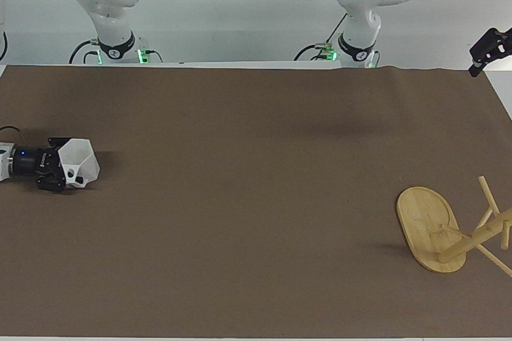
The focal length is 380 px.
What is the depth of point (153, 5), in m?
1.744
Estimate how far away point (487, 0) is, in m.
1.777
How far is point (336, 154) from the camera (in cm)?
105.6
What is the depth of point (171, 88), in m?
1.193
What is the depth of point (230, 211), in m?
0.949
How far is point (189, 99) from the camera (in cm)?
116.7
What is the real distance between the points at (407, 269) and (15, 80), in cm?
123.9
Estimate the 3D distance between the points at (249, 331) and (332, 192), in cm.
40.2
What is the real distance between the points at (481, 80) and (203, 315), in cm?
113.2
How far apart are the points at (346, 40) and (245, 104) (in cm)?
44.2
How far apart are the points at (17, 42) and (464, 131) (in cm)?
197.2
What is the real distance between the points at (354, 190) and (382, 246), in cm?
15.5
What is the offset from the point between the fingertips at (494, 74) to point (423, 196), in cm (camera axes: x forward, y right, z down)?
23.6, -1.8, 27.2
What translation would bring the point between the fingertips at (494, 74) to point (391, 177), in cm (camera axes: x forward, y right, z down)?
27.7, -8.2, 22.9
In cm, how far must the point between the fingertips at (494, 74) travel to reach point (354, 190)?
41.0
